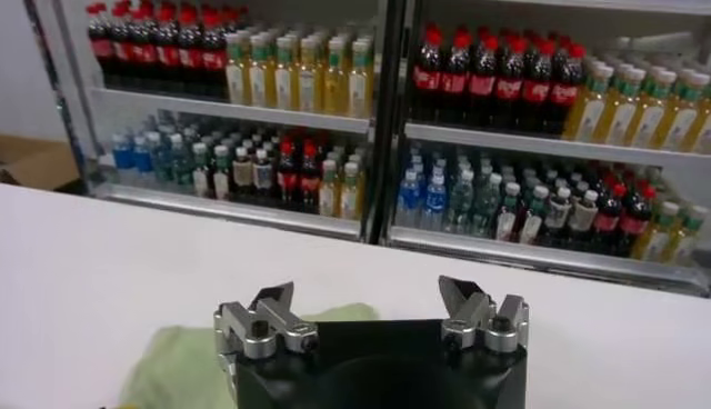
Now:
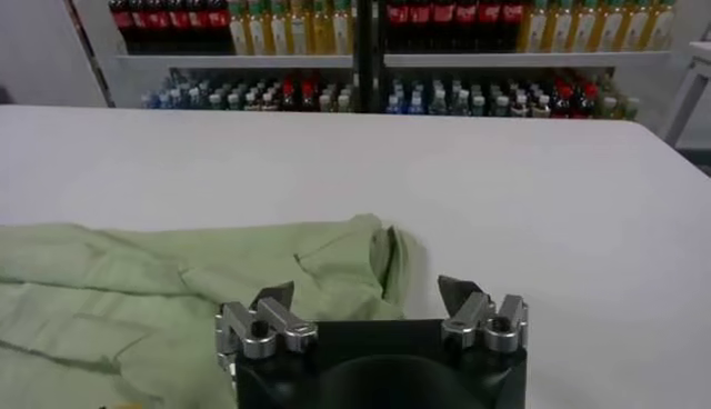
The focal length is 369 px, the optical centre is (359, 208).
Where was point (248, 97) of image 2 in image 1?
[239, 151]
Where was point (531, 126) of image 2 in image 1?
[677, 314]
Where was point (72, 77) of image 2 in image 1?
[54, 99]
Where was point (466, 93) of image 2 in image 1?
[498, 178]
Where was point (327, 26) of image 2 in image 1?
[341, 83]
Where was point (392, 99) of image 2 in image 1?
[410, 174]
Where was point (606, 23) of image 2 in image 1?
[675, 119]
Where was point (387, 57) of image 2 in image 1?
[408, 126]
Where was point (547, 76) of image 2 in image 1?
[589, 164]
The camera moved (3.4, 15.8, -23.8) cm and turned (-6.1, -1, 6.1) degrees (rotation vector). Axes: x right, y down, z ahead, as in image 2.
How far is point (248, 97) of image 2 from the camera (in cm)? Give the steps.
In image 1: (239, 151)
Lens distortion: small
Corrected for the turn = (239, 151) rotated by (6.1, 1, -6.1) degrees = (236, 124)
Shift in y = 124 - 97 = 27 px
Pixels from centre = 124 - 208 = -84 px
Depth = (focal length * move down - pixels from centre * move ahead) / shift = (369 * 15.8 - (-84) * (-23.8)) / 27 = (5830.2 - 1999.2) / 27 = 3831 / 27 = 141.9 cm
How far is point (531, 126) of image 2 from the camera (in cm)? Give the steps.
In image 1: (677, 314)
Lens distortion: small
Corrected for the turn = (677, 314) rotated by (6.1, 1, -6.1) degrees = (689, 240)
Shift in x = 689 - 531 = 158 px
Pixels from centre = 689 - 359 = 330 px
Depth = (focal length * move right - pixels from centre * move ahead) / shift = (369 * 3.4 - 330 * (-23.8)) / 158 = (1254.6 - (-7854)) / 158 = 9108.6 / 158 = 57.6 cm
